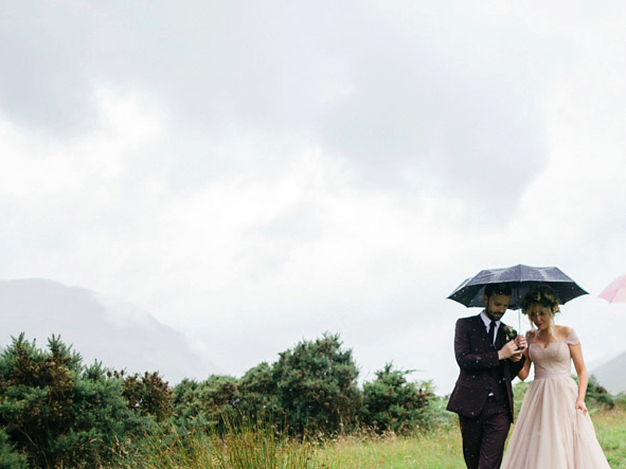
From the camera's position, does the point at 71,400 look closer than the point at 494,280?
No

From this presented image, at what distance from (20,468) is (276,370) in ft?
22.4

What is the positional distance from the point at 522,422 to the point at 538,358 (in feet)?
2.20

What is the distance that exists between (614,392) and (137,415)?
785 inches

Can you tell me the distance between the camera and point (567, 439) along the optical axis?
5.38 meters

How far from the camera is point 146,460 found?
730cm

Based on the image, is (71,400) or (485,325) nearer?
(485,325)

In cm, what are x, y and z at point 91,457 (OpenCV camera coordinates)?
(-304, 319, 894)

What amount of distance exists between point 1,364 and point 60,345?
79 cm

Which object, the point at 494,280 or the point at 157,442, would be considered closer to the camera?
the point at 494,280

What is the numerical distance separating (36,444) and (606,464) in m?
7.37

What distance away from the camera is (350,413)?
13748 millimetres

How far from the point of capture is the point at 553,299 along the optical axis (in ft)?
19.0

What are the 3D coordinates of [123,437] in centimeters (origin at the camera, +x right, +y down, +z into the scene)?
(-272, 304, 931)

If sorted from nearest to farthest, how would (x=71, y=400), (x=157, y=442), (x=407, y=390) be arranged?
(x=157, y=442) < (x=71, y=400) < (x=407, y=390)

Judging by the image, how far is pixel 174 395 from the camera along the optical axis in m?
12.9

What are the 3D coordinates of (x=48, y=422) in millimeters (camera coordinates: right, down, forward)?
(-3583, 2665, 8956)

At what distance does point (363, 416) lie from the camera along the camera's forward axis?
1406cm

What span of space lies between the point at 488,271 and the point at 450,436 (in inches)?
257

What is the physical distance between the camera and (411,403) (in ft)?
46.5

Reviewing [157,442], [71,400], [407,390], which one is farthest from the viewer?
[407,390]

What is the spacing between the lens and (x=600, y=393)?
20.2 metres

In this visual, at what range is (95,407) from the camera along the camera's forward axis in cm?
924
